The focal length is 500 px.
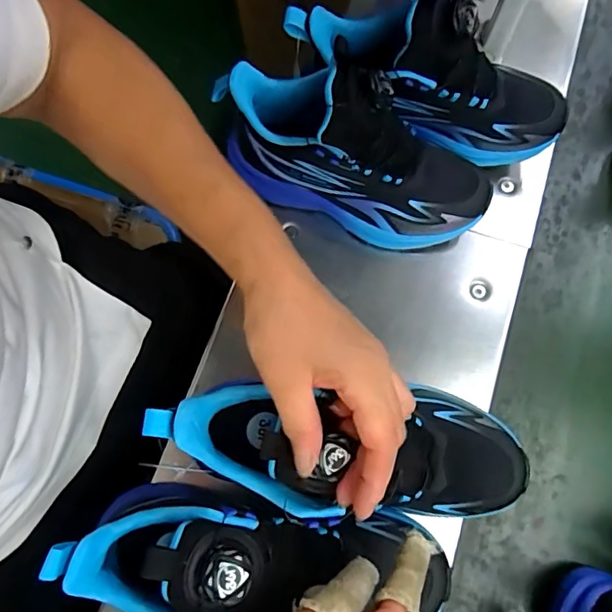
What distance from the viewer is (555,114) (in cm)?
41.9

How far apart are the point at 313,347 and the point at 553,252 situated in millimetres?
322

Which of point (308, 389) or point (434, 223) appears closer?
point (308, 389)

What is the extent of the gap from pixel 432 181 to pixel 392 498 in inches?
9.56

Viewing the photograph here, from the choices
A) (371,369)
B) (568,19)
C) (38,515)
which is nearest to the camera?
(371,369)

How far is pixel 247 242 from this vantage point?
25.6 cm

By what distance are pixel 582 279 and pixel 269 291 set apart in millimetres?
342

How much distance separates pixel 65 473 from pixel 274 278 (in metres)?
0.254

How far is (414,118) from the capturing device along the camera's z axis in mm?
415

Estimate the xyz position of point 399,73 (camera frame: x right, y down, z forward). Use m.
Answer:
(0.069, -0.171, 0.366)

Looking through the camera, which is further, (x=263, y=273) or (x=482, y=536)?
(x=482, y=536)

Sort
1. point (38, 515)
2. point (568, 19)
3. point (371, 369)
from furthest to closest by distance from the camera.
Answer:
point (568, 19) → point (38, 515) → point (371, 369)

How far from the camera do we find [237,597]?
263 millimetres

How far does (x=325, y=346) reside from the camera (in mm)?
249

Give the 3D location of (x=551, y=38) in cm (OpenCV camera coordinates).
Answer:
(25.6, -28.0, 52.1)

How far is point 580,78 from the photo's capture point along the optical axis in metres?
0.519

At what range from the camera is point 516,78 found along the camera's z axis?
1.389 feet

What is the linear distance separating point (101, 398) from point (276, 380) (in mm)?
220

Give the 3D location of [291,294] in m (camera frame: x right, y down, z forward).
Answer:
(-0.007, -0.006, 0.252)

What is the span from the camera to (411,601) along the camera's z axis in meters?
0.251

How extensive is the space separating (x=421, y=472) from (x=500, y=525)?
137 millimetres

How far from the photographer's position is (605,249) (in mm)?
465

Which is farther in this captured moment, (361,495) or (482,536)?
(482,536)
